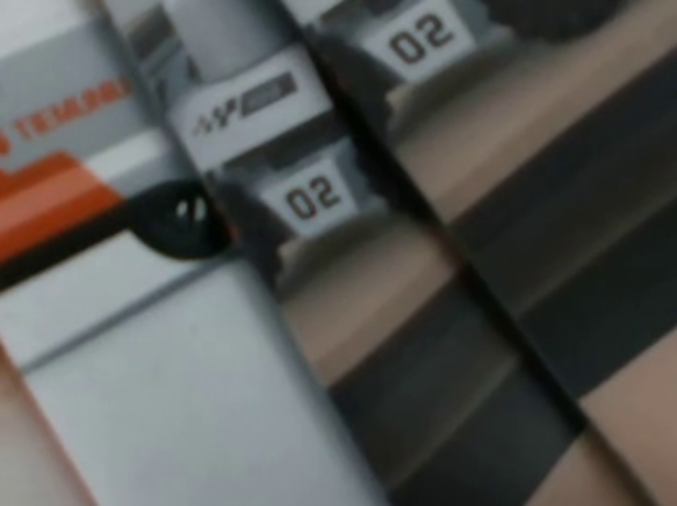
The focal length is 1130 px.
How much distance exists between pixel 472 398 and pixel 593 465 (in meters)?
0.017

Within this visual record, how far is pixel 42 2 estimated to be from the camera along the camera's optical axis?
3.78 inches

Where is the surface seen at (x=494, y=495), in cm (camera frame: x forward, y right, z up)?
(11.1, 1.6, -2.4)

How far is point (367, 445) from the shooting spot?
0.346ft

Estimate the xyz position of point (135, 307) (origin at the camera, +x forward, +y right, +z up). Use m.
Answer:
(0.097, -0.017, -0.005)

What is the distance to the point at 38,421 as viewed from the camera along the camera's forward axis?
9.3 cm

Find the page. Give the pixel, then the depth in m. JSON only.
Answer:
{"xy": [554, 253], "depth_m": 0.115}

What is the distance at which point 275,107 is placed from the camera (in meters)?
0.104

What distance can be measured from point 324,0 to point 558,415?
0.048 metres

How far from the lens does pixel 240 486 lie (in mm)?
99

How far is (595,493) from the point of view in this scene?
0.117 m

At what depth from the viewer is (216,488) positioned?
0.323 ft

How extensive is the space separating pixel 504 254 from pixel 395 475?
0.025 m

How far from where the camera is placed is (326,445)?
4.08 inches
